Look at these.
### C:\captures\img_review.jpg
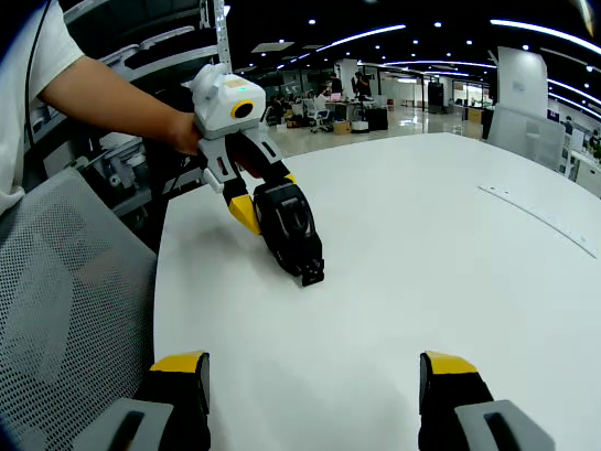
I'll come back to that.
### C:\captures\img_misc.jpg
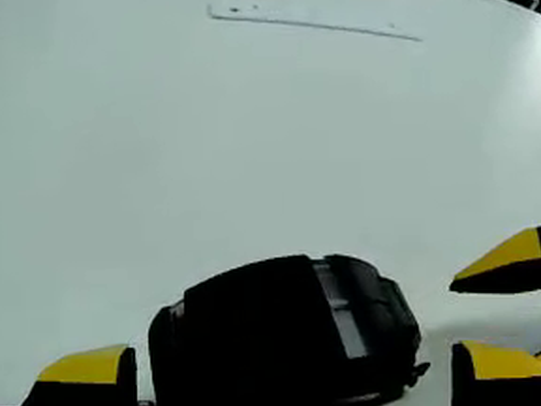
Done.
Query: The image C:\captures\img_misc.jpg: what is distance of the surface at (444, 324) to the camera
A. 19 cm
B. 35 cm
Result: A. 19 cm
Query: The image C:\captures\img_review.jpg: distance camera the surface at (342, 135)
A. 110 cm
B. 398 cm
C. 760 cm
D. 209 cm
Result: B. 398 cm
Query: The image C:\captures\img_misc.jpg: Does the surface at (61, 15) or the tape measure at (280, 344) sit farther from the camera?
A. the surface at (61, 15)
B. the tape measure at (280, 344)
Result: A. the surface at (61, 15)
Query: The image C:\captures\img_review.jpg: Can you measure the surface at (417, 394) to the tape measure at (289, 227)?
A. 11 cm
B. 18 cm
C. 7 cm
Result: B. 18 cm
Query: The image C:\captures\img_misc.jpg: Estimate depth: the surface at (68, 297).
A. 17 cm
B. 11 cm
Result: A. 17 cm
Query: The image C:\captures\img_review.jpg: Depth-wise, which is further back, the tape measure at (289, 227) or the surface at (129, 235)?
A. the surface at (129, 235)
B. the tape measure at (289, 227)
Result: A. the surface at (129, 235)
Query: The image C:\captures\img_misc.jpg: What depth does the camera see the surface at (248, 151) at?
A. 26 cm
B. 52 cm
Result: A. 26 cm
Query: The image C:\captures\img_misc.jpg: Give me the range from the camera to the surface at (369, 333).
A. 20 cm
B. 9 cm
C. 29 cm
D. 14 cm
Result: B. 9 cm
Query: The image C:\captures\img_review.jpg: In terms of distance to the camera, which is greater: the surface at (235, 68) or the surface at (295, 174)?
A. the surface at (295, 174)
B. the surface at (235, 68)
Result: B. the surface at (235, 68)
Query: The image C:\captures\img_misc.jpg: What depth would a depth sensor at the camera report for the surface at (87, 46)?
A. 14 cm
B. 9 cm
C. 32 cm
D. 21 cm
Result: C. 32 cm
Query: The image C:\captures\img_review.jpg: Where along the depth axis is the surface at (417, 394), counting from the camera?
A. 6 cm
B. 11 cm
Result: B. 11 cm
